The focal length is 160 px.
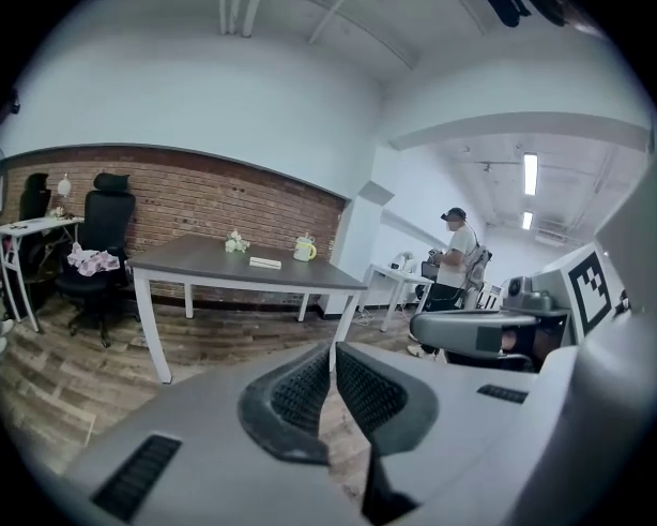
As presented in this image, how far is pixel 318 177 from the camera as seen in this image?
4.611ft

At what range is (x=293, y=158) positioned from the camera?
1.25 m

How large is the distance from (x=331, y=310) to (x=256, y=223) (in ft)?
4.01

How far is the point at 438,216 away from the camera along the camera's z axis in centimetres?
256.0

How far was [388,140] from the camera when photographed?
1405mm

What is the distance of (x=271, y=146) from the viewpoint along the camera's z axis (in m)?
1.14

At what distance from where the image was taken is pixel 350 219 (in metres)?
1.63

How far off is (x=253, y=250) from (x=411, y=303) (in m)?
3.01

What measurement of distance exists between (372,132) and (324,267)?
1638mm

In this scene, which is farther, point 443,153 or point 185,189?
point 443,153

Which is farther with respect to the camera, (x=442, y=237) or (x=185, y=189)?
(x=442, y=237)

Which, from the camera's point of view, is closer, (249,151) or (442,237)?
(249,151)

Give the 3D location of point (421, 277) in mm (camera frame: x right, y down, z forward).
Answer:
(1316, 210, 2107)

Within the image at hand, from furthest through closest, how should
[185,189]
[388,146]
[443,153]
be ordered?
[443,153] → [388,146] → [185,189]

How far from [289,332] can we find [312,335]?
0.23 meters

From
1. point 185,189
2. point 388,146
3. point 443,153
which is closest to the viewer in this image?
point 185,189

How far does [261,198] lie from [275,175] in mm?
253

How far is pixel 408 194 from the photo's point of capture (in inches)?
81.87

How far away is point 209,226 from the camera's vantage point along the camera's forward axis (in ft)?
3.94

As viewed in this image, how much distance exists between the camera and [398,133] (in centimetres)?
129.8

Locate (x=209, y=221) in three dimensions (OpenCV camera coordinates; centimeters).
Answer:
(-102.6, -36.3, 118.9)

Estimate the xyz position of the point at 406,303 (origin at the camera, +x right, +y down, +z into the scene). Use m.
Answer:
(1.483, 0.776, 2.859)

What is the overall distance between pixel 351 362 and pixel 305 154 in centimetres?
159.7
